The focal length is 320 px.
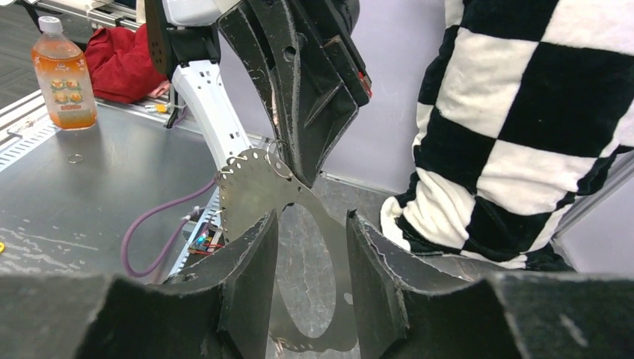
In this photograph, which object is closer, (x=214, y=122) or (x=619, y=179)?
(x=214, y=122)

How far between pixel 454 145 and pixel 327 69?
1.394 ft

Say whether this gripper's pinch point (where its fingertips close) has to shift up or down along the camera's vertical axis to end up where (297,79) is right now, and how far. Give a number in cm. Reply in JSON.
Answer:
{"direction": "up", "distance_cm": 7.7}

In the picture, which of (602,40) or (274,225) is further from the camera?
(602,40)

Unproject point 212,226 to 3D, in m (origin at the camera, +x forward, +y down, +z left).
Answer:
(0.568, 0.082, 0.181)

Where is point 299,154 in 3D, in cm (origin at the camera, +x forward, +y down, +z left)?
(18.8, -1.5, 0.9)

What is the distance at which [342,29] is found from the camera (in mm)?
214

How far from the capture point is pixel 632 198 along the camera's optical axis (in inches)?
27.53

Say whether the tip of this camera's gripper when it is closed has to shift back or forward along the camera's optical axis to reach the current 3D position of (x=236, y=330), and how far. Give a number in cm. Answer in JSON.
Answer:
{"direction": "back", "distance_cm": 8.0}

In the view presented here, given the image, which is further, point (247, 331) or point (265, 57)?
point (265, 57)

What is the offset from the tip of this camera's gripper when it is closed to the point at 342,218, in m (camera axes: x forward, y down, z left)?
(0.522, 0.062, -0.058)

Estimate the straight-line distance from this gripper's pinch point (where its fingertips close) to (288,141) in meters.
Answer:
0.059

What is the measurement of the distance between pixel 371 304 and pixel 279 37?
16.4 cm

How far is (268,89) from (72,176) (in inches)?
21.45

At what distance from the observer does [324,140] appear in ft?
0.699

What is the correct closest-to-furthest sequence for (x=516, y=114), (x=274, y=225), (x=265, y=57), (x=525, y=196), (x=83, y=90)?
(x=274, y=225)
(x=265, y=57)
(x=516, y=114)
(x=525, y=196)
(x=83, y=90)

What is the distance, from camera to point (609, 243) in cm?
71.7

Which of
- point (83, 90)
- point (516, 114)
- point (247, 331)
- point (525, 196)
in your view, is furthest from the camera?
point (83, 90)

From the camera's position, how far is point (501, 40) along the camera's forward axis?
441mm

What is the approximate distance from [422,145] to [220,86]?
1.309 feet

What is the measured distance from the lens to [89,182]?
568mm

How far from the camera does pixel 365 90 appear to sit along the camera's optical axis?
0.225 meters

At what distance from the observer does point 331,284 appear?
55.0 centimetres

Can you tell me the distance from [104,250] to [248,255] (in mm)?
504

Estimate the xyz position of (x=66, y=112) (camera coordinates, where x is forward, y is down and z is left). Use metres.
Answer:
(0.613, -0.130, 0.477)

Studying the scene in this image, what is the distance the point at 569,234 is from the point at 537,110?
21.47 inches

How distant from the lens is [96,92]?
73.2 cm
